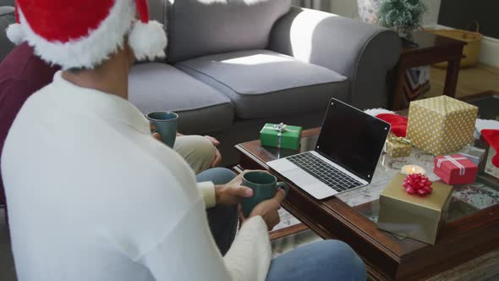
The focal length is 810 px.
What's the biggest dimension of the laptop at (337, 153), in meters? That's around 0.30 meters.
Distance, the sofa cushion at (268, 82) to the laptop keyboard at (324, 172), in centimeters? Best guess: 90 centimeters.
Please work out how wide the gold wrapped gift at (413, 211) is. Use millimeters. I'd put it at 163 millimeters.
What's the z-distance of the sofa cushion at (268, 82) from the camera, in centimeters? Its depth is about 313 centimeters.
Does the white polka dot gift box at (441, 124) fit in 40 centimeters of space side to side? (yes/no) yes
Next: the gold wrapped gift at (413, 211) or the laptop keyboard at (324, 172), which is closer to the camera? Pretty sure it's the gold wrapped gift.
